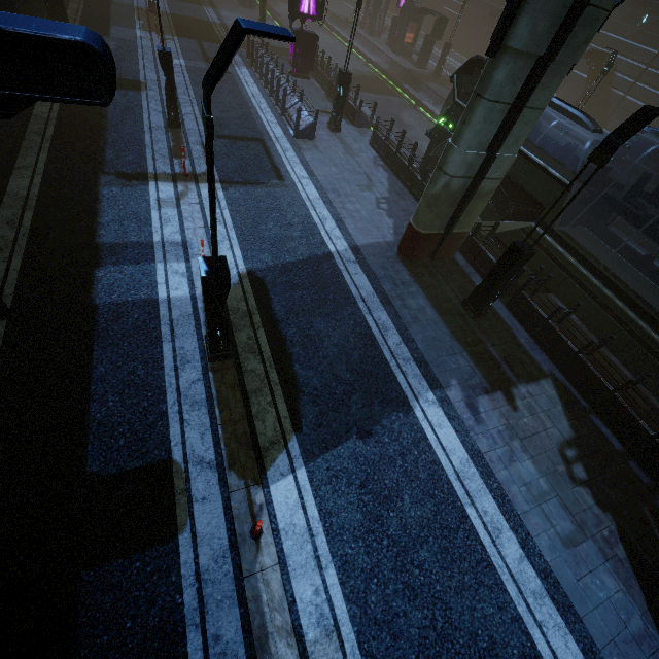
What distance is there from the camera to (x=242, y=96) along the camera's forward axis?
55.7 ft

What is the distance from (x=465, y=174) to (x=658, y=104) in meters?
30.1

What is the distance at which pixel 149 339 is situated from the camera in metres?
7.21

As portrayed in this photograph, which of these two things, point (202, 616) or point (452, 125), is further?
point (452, 125)

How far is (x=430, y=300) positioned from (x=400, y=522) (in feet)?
20.7

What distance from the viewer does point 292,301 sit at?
8.84 meters

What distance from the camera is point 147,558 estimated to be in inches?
194

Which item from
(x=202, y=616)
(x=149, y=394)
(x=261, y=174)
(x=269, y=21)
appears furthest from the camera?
(x=269, y=21)

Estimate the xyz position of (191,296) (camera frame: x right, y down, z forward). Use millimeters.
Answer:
(-3461, -836, 8234)

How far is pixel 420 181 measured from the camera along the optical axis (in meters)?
13.6

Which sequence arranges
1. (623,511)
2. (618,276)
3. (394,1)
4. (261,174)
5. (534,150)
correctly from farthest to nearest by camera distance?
(394,1)
(261,174)
(534,150)
(618,276)
(623,511)

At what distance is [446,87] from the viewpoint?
1116 inches

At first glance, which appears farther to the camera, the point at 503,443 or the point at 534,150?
the point at 534,150

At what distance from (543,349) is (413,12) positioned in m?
35.6

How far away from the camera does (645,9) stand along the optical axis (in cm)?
2541

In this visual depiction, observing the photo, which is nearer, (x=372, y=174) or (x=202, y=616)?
(x=202, y=616)

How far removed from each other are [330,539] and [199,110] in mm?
17284

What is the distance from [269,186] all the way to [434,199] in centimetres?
607

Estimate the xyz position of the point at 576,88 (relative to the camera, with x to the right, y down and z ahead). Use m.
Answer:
(22.68, -22.20, 30.30)

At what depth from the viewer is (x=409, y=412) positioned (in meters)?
7.50

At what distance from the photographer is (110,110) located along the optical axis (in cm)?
1305

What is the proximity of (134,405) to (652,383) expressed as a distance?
12.5 meters

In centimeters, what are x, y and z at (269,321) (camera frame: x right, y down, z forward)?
(-151, -19, 823)
